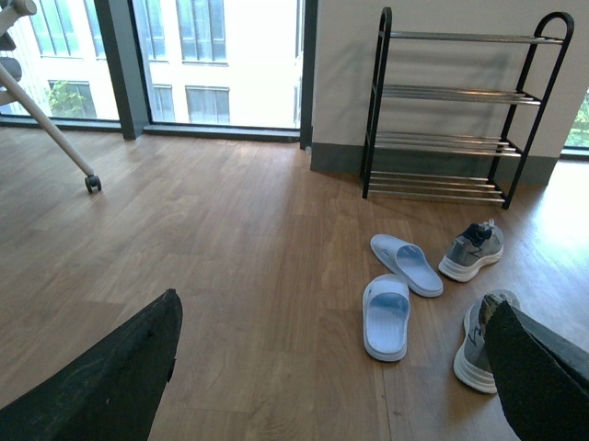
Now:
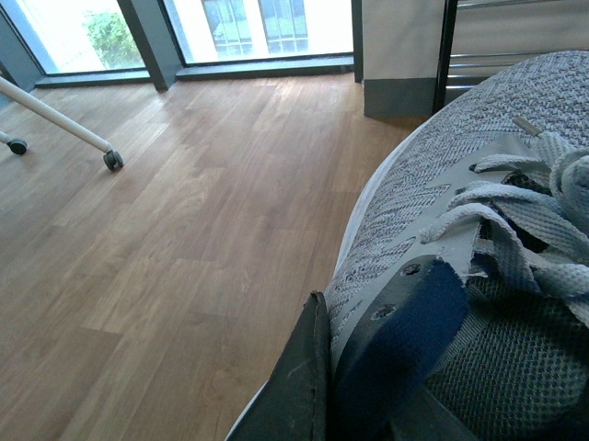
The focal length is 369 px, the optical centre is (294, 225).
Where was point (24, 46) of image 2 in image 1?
out of view
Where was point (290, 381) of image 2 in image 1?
on the gripper
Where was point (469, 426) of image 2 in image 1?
on the gripper
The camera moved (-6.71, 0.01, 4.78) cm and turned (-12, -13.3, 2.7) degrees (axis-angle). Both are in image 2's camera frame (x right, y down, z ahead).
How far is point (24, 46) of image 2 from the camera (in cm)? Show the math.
Match in image 1: out of view, so can't triangulate
Estimated depth ≈ 163.5 cm
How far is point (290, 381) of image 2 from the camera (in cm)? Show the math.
Match in image 1: it moves with the camera, so can't triangulate
Estimated depth ≈ 6.5 cm
